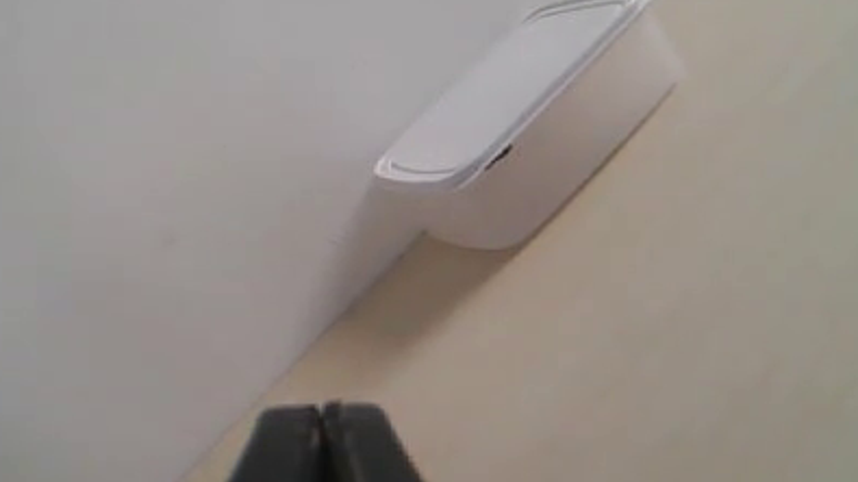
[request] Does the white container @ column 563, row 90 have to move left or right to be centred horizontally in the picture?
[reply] left
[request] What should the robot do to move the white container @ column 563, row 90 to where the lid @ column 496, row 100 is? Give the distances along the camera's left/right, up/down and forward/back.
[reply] left 33 millimetres, down 3 millimetres, forward 39 millimetres
